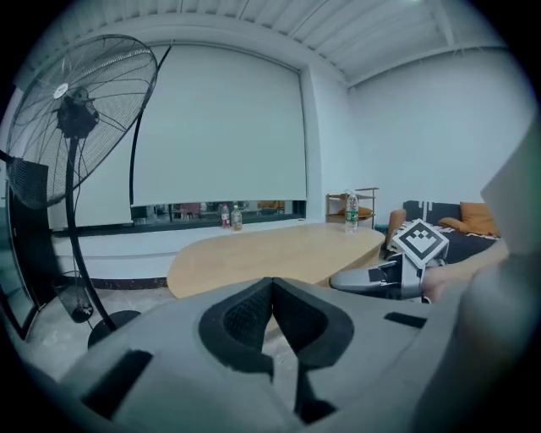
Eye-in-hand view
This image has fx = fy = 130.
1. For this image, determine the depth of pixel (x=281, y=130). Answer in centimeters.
127 centimeters
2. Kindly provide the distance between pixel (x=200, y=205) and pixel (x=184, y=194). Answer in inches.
10 inches
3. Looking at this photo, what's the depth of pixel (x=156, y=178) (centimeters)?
80 centimeters
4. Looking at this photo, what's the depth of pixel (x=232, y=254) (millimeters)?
421 millimeters
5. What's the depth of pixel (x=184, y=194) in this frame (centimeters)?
93 centimeters
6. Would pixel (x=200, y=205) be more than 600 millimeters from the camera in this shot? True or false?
True
